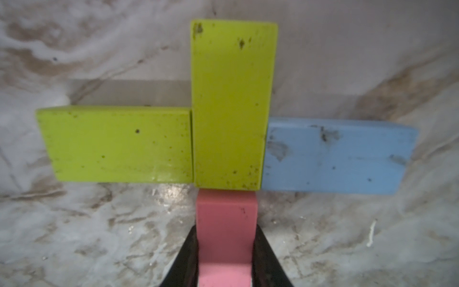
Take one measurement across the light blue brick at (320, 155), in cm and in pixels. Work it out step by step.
True size ≈ 6.0 cm
Edge pixels: (265, 153), (409, 159)
Size in pixels = √((409 - 265)² + (159 - 153)²) = 144 px
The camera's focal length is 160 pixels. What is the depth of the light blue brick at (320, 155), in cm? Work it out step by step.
Distance = focal length · true size / size in pixels = 160 · 6.0 / 144 = 6.7 cm
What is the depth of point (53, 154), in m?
0.067
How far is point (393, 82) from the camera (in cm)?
7.1
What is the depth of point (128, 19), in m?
0.065
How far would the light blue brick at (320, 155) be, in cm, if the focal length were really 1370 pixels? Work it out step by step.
Distance = focal length · true size / size in pixels = 1370 · 6.0 / 144 = 57.1 cm
